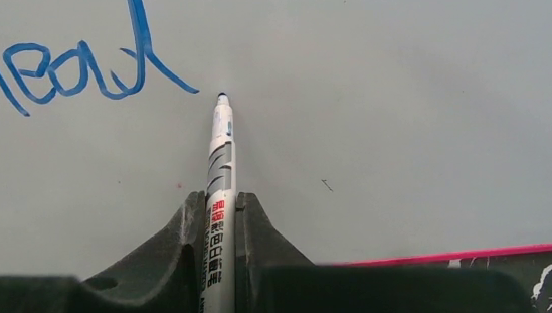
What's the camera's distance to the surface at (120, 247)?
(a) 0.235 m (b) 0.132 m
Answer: a
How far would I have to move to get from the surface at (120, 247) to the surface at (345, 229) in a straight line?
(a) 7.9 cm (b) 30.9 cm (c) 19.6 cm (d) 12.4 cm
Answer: d
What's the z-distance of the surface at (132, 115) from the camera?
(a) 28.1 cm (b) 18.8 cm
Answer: b
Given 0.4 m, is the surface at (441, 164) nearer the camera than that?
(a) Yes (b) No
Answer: a
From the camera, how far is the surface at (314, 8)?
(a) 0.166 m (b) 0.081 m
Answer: a
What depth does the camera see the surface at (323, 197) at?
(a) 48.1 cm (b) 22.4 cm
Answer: b
